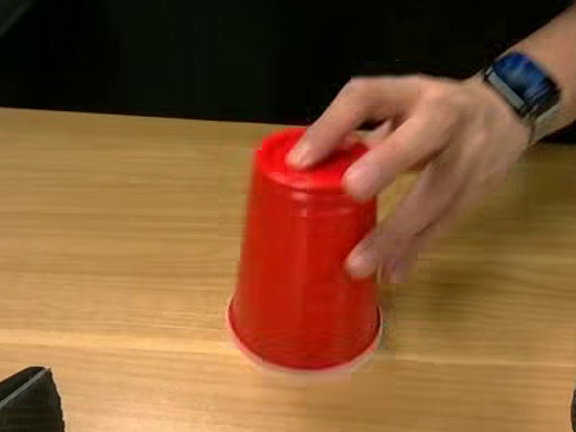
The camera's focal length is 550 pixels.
how far between the surface at (63, 159) and the surface at (446, 279)
Use metres. Digits only. -> 0.366
What's the z-distance of the surface at (446, 279) from the camera, in metres? Digits only. -> 0.382
What's the range from the camera to the surface at (357, 217), in metres? Digits only. -> 0.254
Is it the surface at (85, 307) or the surface at (301, 354) that's farther from the camera? -> surface at (85, 307)
please estimate depth for the surface at (418, 391)
Use metres. Digits only. -> 0.294
